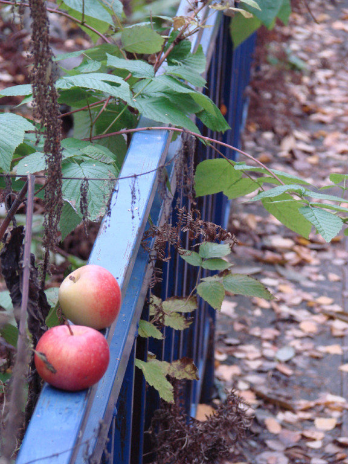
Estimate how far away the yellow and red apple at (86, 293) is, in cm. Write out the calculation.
Edge pixels: (97, 265), (97, 330)
Real size ≈ 11.0 cm
Size in pixels = 330 - 265 = 65 px
Focal length ≈ 1060 px
Distance from the camera = focal length * real size / size in pixels = 1060 * 11.0 / 65 = 179.4 cm
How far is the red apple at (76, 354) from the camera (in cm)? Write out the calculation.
Edge pixels: (34, 358), (109, 358)
Real size ≈ 11.1 cm
Size in pixels = 109 - 34 = 75 px
Distance from the camera = focal length * real size / size in pixels = 1060 * 11.1 / 75 = 156.9 cm
